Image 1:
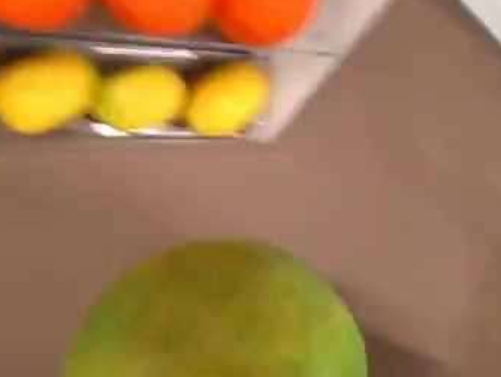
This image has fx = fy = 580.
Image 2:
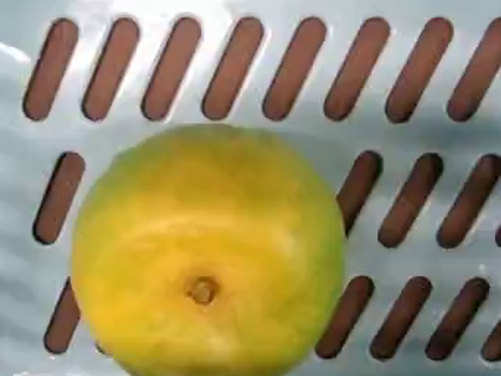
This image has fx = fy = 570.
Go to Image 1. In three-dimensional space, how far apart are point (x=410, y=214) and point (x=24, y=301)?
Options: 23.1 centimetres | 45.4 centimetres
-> 45.4 centimetres
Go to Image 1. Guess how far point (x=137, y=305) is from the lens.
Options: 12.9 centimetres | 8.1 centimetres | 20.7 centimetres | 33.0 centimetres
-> 12.9 centimetres
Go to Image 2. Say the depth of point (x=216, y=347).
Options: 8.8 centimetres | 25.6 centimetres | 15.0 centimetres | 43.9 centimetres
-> 15.0 centimetres
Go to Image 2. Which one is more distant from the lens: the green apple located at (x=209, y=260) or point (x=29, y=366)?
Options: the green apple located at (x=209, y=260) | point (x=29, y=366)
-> point (x=29, y=366)
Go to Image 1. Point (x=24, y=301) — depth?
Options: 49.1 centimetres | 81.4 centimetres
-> 49.1 centimetres
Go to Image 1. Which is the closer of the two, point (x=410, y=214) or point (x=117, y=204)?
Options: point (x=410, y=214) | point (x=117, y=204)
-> point (x=117, y=204)
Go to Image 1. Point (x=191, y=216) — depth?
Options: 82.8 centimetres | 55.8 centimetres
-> 55.8 centimetres
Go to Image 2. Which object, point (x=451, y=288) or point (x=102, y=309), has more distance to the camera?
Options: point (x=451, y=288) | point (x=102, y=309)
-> point (x=451, y=288)
